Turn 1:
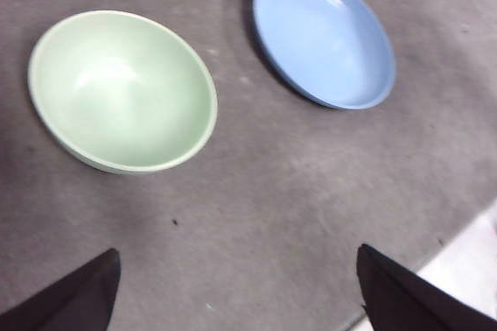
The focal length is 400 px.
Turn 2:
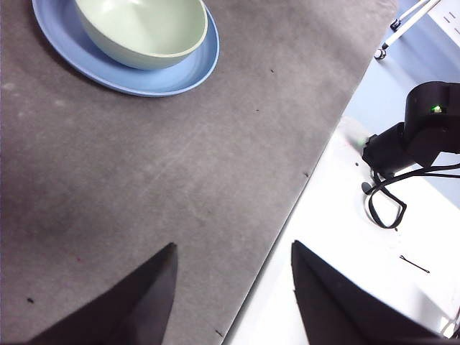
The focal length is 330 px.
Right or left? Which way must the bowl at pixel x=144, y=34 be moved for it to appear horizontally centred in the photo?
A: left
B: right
B

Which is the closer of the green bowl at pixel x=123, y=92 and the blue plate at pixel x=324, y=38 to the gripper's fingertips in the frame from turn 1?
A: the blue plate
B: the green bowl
B

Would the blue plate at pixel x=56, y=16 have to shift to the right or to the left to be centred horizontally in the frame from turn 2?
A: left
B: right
B

